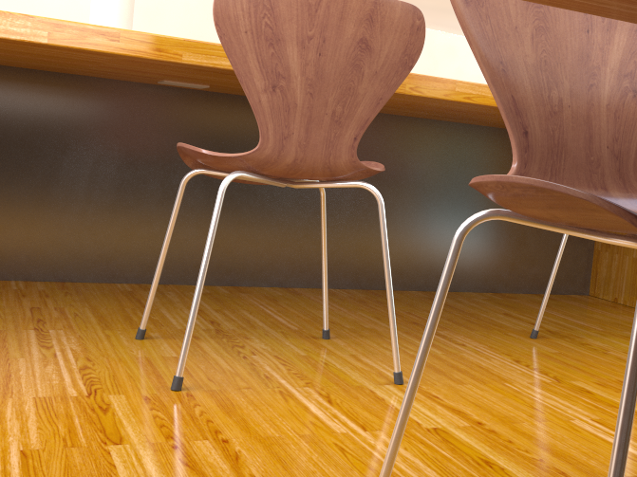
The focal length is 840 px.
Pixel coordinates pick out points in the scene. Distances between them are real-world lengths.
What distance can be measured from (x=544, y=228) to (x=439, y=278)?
186 centimetres

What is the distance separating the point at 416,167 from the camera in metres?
2.67

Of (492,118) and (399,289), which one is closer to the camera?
(492,118)

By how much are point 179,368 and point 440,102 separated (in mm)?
920

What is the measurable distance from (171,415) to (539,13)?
0.78 m

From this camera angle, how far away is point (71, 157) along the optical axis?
2291mm

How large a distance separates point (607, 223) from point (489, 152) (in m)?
2.08

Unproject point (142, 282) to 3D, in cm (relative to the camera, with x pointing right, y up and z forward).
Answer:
(-49, -12, 240)

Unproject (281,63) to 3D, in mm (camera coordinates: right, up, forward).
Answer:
(-62, 296, 1414)

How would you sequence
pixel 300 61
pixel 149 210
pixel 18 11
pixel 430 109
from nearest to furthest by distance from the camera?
pixel 300 61 → pixel 430 109 → pixel 149 210 → pixel 18 11

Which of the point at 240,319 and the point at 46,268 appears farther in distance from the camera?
the point at 46,268

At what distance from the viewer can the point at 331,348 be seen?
1.80m

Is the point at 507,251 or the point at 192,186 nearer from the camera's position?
the point at 192,186

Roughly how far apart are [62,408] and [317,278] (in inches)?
54.1

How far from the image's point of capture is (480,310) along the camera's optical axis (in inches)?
96.6

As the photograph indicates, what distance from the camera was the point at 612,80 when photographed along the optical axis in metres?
0.98

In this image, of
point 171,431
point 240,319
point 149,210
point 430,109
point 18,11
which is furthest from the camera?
point 18,11

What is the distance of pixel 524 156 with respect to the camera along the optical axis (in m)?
0.93

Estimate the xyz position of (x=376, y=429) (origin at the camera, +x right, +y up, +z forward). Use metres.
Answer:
(0.09, -0.29, 1.29)

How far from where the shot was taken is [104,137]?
2.31m

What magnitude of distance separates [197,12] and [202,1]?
0.52 ft

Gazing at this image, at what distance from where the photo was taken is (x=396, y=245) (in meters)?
2.67

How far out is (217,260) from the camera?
247 cm
